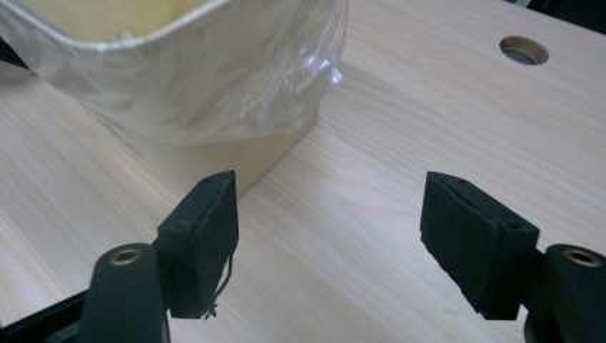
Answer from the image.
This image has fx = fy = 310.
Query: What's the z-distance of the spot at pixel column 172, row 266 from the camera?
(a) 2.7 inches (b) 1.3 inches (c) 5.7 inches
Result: a
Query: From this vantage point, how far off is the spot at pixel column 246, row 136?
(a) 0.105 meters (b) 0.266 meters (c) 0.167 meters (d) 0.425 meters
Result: c
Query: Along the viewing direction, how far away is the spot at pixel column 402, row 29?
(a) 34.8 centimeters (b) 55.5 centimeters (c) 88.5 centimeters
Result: a
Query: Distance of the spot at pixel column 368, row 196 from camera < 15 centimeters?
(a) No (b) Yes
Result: a
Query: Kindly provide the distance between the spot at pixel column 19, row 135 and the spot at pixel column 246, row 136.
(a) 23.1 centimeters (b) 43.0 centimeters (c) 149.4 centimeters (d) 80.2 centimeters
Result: a
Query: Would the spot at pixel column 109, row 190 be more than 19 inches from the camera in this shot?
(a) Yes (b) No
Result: b
